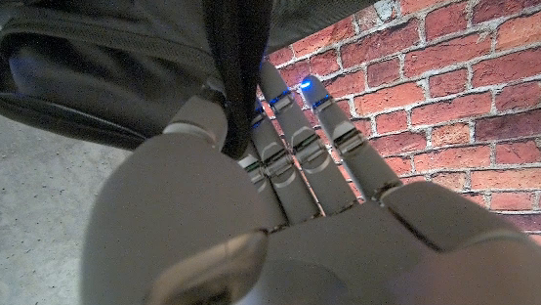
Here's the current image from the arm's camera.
Is pixel (487, 108) located more distant from the camera compared to pixel (439, 172)?
A: No B: Yes
=> A
Is pixel (447, 72) located more distant from the camera compared to pixel (388, 141)?
A: Yes B: No
=> B
What's the z-distance of pixel (410, 98) from the camera?
A: 128.6 cm B: 59.7 cm
=> B
Report the depth value at pixel (518, 149).
A: 53.1 cm B: 164.1 cm C: 93.4 cm
=> A
What's the depth of pixel (437, 61) in this frame?
A: 10.0 cm B: 54.6 cm C: 17.6 cm D: 31.0 cm
=> B
